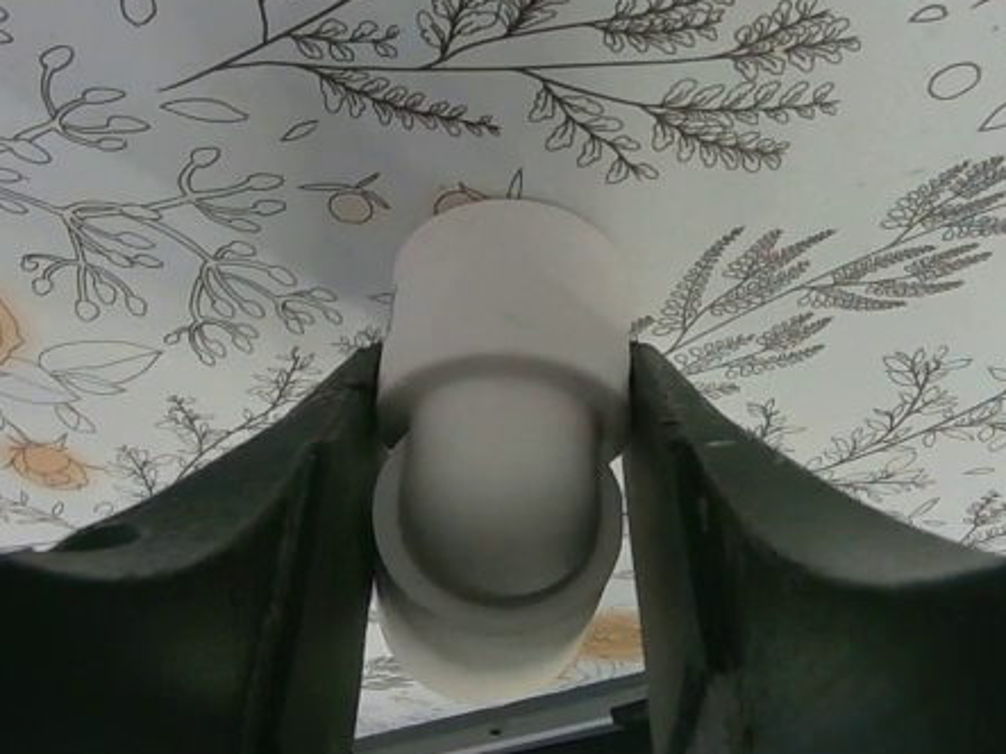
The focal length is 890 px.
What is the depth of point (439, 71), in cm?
11.7
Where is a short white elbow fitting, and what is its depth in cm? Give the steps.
Location: (507, 346)
Edges: (488, 701), (512, 200)
Size in pixels = sqrt((512 - 488)**2 + (701 - 200)**2) = 502 px
True size ~ 6.9 cm
Depth = focal length * true size / size in pixels = 890 * 6.9 / 502 = 12.2 cm
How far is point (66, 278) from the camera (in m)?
0.151
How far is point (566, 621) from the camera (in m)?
0.110
